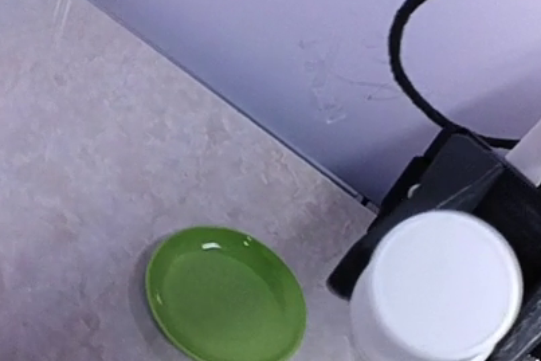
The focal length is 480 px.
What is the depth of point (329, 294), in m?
0.491
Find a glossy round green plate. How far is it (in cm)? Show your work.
Location: (224, 297)
Edges: (151, 262), (302, 337)
Size in the image = sqrt((302 - 151)**2 + (337 - 262)**2) = 169 px
Real size ~ 14.9 cm
Depth = focal length * real size / size in the image = 480 * 14.9 / 169 = 42.3 cm
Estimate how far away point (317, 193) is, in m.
0.604
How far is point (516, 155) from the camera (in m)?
0.182
